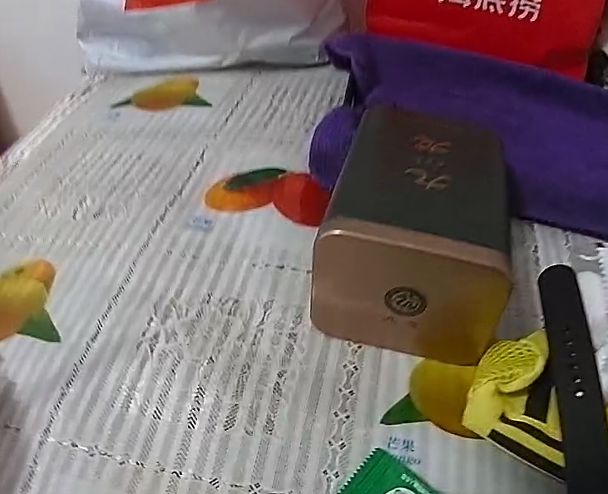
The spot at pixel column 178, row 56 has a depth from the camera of 45.0 cm.
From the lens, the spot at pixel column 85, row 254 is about 27.5 cm away.
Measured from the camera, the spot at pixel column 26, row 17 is 59.6 cm away.
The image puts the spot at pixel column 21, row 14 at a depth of 59.3 cm.
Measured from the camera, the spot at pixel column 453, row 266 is 19.0 cm away.
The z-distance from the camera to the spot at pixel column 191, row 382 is 21.2 cm.
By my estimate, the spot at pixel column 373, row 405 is 20.6 cm from the camera.
